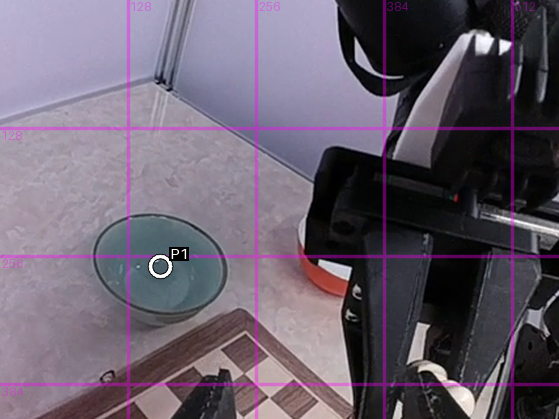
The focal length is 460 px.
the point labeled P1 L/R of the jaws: Left
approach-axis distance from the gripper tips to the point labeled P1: 0.271 m
